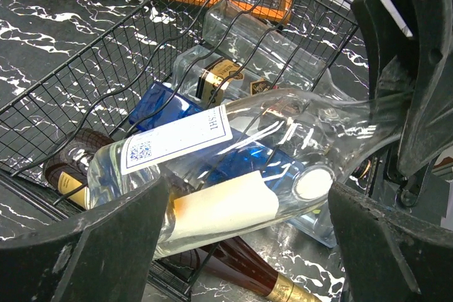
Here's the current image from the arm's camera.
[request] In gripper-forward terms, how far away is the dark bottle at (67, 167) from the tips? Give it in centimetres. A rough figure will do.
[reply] 8
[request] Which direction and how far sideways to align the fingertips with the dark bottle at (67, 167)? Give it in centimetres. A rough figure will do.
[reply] left 18
